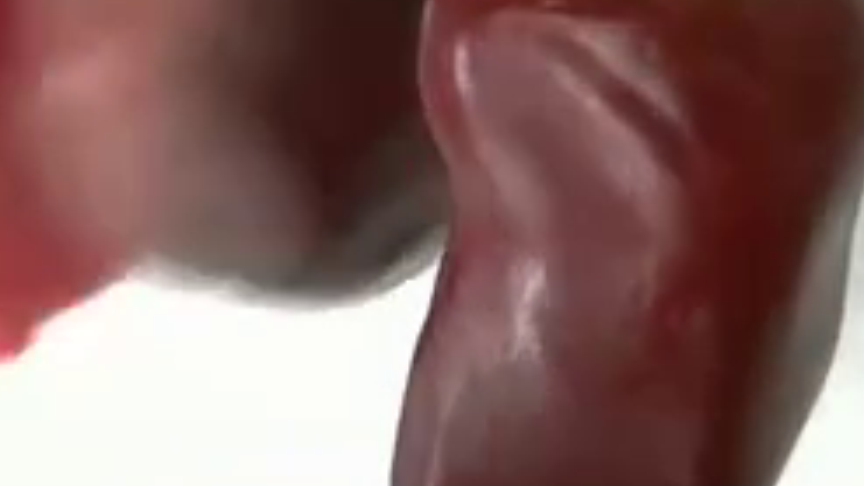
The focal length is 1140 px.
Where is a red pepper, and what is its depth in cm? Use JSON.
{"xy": [655, 47], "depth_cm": 6.9}
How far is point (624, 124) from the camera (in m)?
0.071
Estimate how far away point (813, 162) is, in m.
0.073
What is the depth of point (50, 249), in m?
0.194
